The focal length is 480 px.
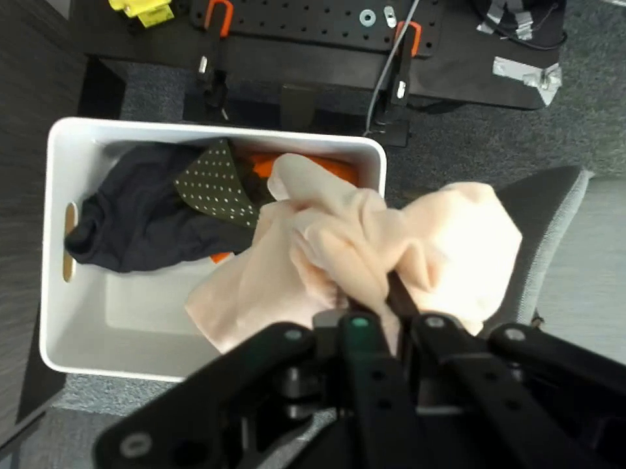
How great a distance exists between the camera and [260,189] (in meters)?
0.615

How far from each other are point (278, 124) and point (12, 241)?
2.387ft

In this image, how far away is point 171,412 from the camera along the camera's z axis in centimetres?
9.1

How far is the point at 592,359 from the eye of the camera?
114 millimetres

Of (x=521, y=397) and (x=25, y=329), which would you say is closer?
(x=521, y=397)

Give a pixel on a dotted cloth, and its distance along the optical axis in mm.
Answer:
(216, 186), 539 mm

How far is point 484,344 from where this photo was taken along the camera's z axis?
125 millimetres

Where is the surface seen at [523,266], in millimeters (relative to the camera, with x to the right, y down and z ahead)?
(249, 38, 584)

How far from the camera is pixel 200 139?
1.887 feet

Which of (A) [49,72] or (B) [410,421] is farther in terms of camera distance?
(A) [49,72]

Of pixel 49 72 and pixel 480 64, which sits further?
pixel 49 72

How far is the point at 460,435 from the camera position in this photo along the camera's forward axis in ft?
0.298

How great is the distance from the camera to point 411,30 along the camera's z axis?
578 millimetres

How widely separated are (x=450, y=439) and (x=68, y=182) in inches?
23.18

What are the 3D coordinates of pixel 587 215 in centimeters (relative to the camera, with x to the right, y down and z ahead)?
(50.7, -3.4, 92.2)

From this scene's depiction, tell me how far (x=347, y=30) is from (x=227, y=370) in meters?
0.562

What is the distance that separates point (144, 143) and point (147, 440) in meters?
0.589

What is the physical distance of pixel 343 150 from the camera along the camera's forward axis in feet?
1.961
